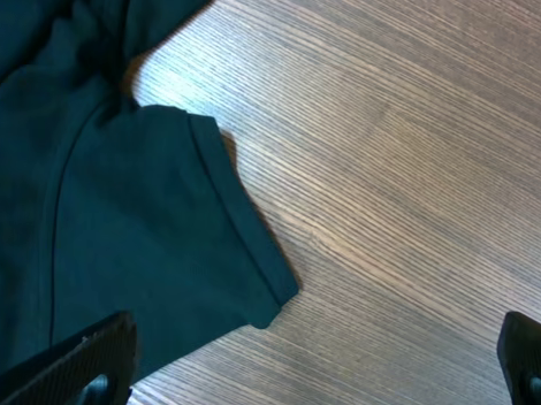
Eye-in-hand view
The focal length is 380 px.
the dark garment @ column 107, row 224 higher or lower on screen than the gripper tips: higher
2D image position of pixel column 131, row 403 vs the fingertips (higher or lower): lower
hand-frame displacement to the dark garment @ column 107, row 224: 11.9 cm left, 3.2 cm down, 10.9 cm forward
